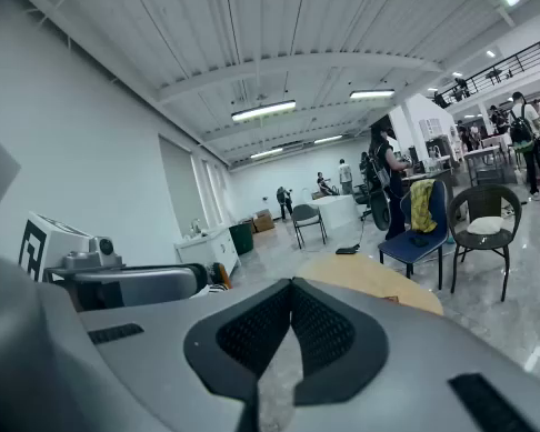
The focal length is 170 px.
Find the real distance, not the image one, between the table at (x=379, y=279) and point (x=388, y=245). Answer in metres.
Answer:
approx. 0.47 m
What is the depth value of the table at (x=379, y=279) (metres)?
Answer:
approx. 0.72 m
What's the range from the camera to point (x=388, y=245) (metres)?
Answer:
approx. 1.05 m
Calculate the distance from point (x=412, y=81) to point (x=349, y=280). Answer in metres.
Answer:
approx. 4.69 m
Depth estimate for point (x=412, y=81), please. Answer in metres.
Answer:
approx. 2.31 m
